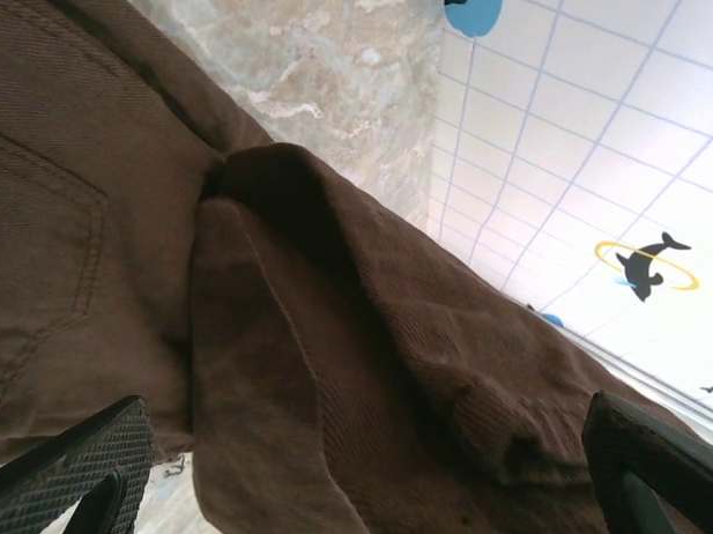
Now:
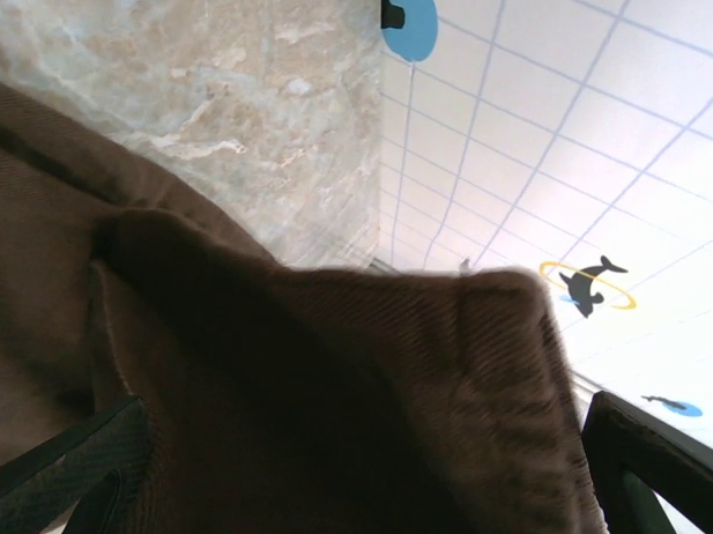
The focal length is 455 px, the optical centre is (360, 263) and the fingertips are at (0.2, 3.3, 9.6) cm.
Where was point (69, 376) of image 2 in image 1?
[167, 316]
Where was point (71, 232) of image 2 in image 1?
[187, 168]
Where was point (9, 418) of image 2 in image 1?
[123, 346]
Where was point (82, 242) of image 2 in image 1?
[195, 180]
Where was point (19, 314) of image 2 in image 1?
[138, 246]
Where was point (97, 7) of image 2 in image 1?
out of view
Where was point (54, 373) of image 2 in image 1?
[157, 310]
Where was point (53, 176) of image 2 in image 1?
[175, 115]
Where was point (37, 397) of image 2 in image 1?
[147, 328]
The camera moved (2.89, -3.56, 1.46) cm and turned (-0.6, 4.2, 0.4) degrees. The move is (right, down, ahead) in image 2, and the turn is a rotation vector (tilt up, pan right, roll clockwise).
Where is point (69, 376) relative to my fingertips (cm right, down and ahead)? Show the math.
Same point in image 1: (167, 316)
Lens distortion: small
With the camera's turn undone = (167, 316) rotated by (0.6, -4.2, -0.4) degrees = (127, 314)
Disparity in y = 314 - 376 = -62 px
Pixels from centre = 314 - 263 = 51 px
Depth = (focal length * move down - pixels from centre * move ahead) / disparity = (455 * (-3.56) - 51 * 1.46) / (-62) = (-1619.8 - 74.46) / (-62) = -1694.26 / (-62) = 27.3 cm
Right of the camera ~ -17.7 cm
Down from the camera ~ 6.9 cm
Offset = (right, down, depth) - fingertips = (-17.7, 6.9, 27.3) - (0.2, 3.3, 9.6) = (-17.9, 3.6, 17.7) cm
Would the fingertips close on that exact spot? no
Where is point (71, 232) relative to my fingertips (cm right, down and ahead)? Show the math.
Same point in image 1: (187, 168)
Lens distortion: small
With the camera's turn undone = (187, 168) rotated by (0.6, -4.2, -0.4) degrees = (146, 161)
Disparity in x = 146 - 71 = 75 px
Pixels from centre = 146 - 360 = -214 px
Depth = (focal length * move right - pixels from centre * move ahead) / disparity = (455 * 2.89 - (-214) * 1.46) / 75 = (1314.95 - (-312.44)) / 75 = 1627.39 / 75 = 21.7 cm
Right of the camera ~ -14.0 cm
Down from the camera ~ -1.5 cm
Offset = (right, down, depth) - fingertips = (-14.0, -1.5, 21.7) - (0.2, 3.3, 9.6) = (-14.2, -4.8, 12.1) cm
Would the fingertips close on that exact spot? no
